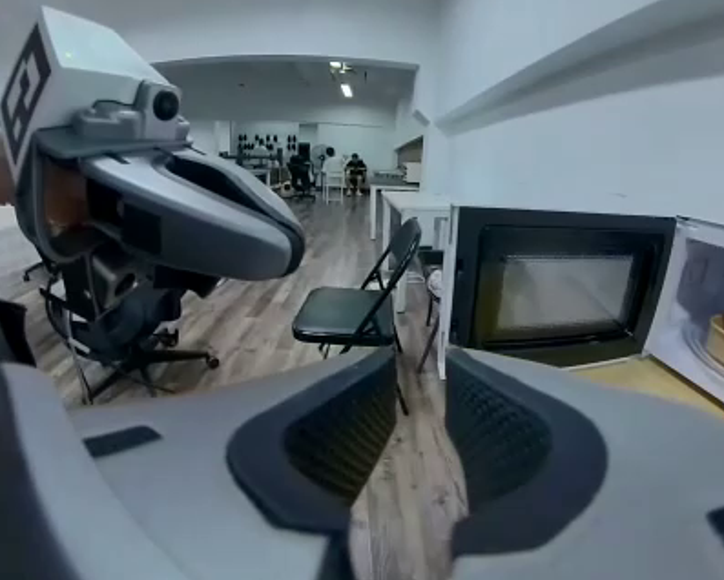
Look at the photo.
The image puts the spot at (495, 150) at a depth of 1.51 m.
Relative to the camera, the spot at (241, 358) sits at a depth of 1.54 m.
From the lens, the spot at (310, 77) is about 3.72 m away.
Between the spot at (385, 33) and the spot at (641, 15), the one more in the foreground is the spot at (641, 15).
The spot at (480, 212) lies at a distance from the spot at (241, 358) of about 1.56 m.
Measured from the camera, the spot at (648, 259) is 0.27 m away.
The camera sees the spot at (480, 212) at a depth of 0.28 m.
